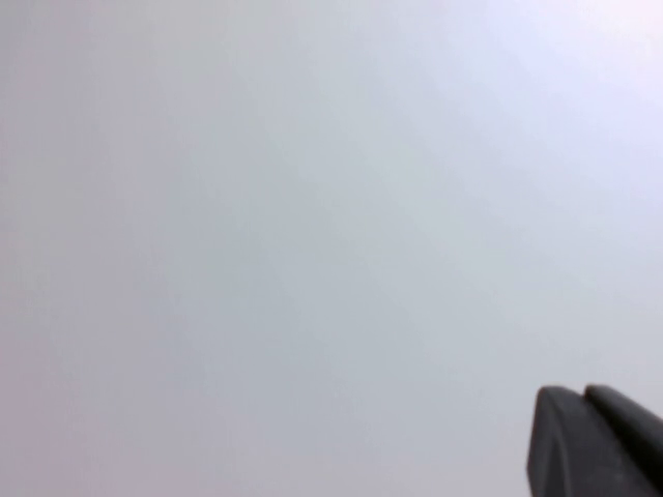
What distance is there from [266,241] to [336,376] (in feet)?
0.435

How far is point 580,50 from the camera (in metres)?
0.559

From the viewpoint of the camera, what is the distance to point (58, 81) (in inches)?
20.89

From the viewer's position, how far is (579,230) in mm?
561

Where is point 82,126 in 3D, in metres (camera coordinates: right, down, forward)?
(-0.204, -0.109, 0.533)

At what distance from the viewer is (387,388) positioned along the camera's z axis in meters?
0.550

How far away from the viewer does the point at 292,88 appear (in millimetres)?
544

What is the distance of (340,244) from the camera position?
0.547m

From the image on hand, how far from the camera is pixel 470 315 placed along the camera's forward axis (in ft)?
1.820

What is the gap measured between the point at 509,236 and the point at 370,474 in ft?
0.795

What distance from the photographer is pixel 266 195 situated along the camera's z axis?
0.543m

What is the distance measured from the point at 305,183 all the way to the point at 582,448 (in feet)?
1.533

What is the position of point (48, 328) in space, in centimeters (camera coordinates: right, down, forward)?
(-23.2, 6.2, 53.2)

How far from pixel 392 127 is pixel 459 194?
83 mm

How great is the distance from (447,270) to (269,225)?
161 millimetres

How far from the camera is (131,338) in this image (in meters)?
0.536

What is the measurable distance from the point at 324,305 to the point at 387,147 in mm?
150

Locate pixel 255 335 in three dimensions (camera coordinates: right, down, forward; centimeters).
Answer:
(-5.9, 7.0, 54.3)
